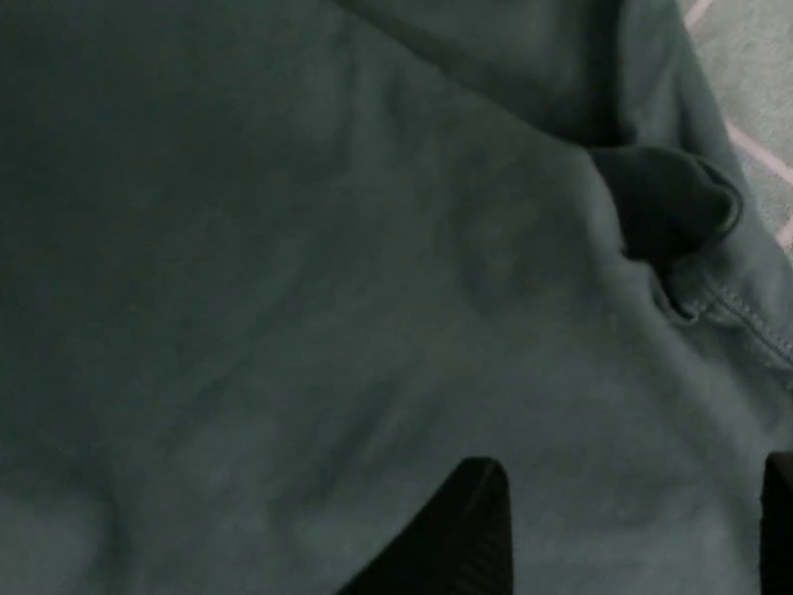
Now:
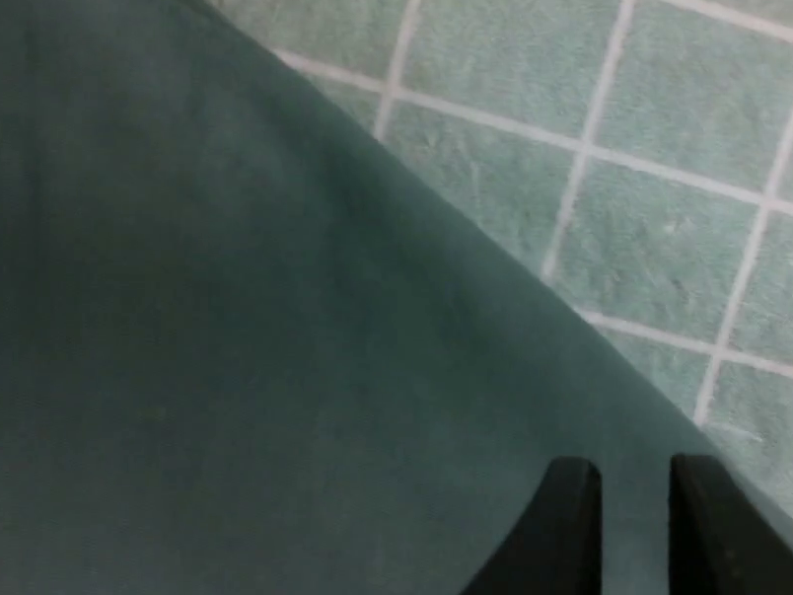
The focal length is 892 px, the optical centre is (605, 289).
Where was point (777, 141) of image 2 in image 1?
out of view
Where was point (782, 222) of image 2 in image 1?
out of view
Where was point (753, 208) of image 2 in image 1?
out of view
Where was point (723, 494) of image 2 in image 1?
on the gripper
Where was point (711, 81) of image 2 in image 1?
out of view
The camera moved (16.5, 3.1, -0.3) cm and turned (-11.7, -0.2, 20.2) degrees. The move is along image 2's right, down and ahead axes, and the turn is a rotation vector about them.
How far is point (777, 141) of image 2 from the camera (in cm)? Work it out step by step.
In image 1: out of view, so can't triangulate
Depth by eye ≈ 22.0 cm
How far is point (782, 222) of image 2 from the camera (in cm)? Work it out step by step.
In image 1: out of view, so can't triangulate
Depth by eye ≈ 22.3 cm
